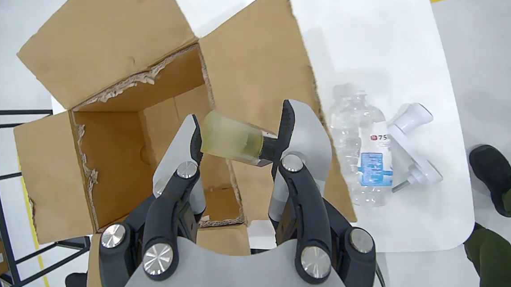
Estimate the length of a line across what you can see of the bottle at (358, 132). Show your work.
Physical size: about 18.4 cm
Edge pixels: (348, 83), (375, 205)
Size in pixels = sqrt((375 - 348)^2 + (205 - 83)^2) = 125 px
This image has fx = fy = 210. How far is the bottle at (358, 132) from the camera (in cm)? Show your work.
Distance from the camera = focal length * physical size / size in pixels = 210 * 18.4 / 125 = 30.9 cm
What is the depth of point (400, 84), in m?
0.308
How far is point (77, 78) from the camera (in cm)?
33.5
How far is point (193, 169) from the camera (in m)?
0.090
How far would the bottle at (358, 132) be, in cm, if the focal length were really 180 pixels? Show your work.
Distance from the camera = focal length * physical size / size in pixels = 180 * 18.4 / 125 = 26.5 cm
